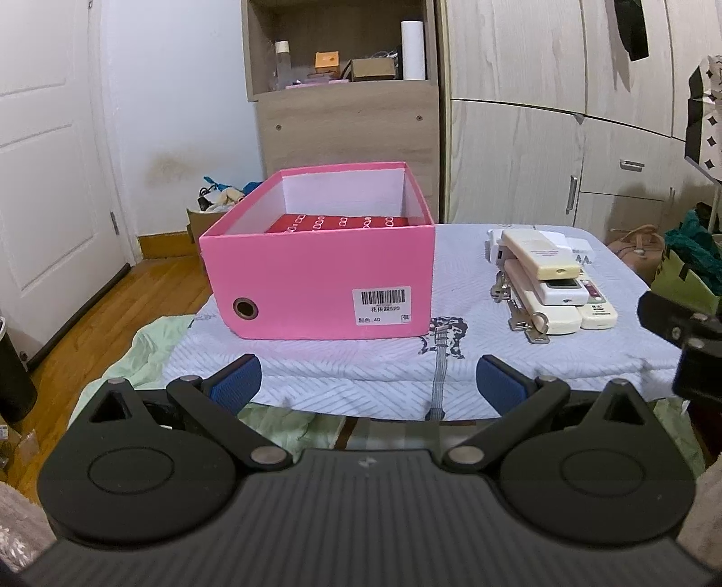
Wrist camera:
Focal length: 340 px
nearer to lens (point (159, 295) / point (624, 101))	Point (624, 101).
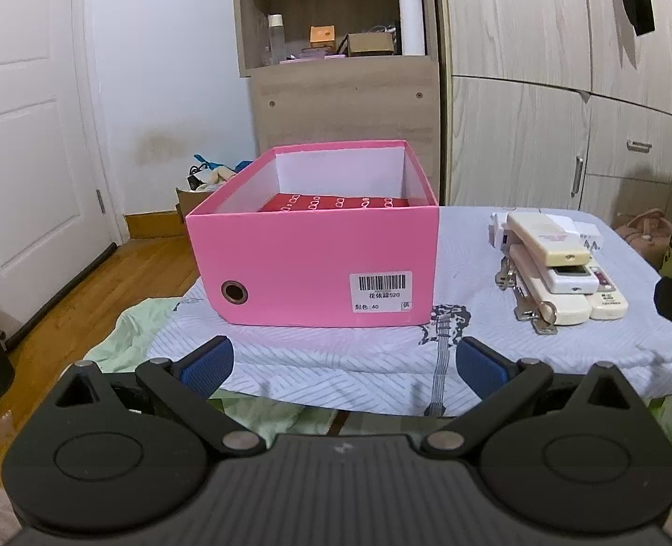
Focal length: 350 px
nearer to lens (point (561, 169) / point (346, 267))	Point (346, 267).
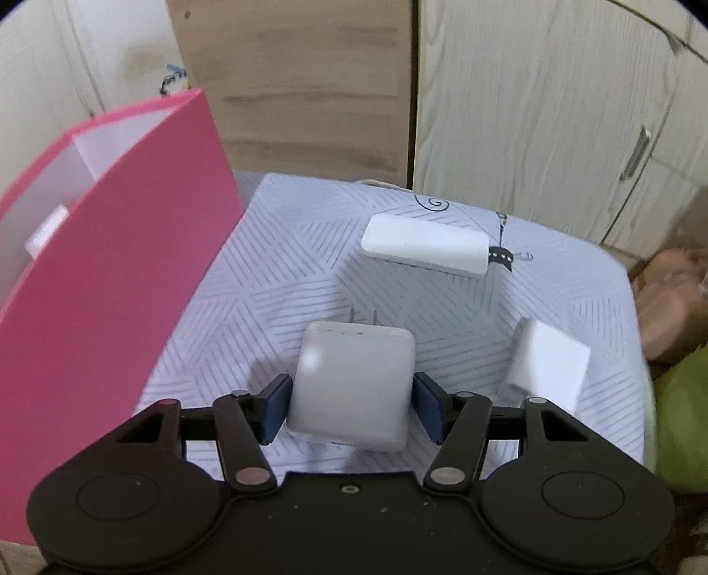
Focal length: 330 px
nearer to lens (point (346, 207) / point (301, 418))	Point (301, 418).
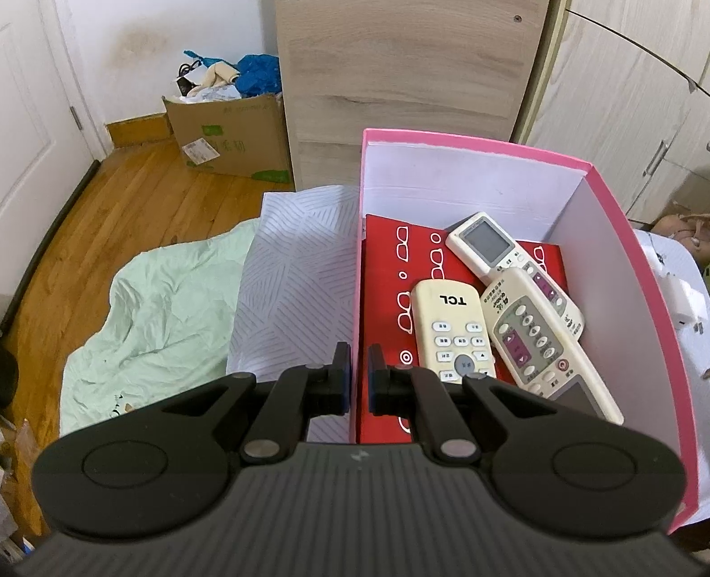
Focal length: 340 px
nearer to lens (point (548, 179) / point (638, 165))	Point (548, 179).
